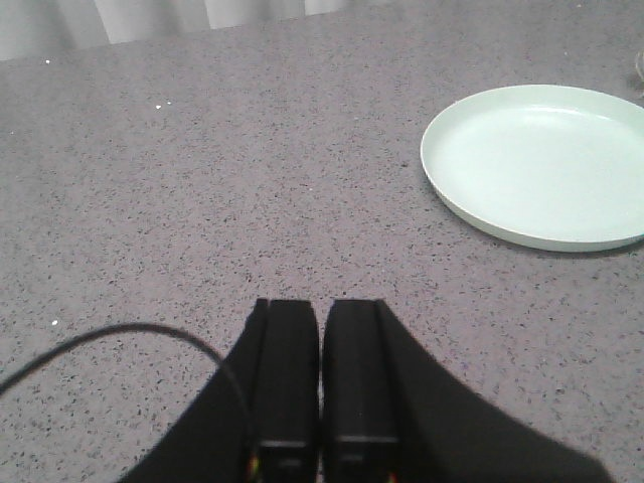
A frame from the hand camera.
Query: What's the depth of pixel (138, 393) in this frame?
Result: It's roughly 10.9 inches from the lens.
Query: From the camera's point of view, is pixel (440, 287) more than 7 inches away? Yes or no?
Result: Yes.
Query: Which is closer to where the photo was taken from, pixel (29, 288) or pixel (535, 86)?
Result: Should be pixel (29, 288).
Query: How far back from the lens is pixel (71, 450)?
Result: Estimated at 10.2 inches.
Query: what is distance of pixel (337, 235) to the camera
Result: Maybe 13.8 inches.
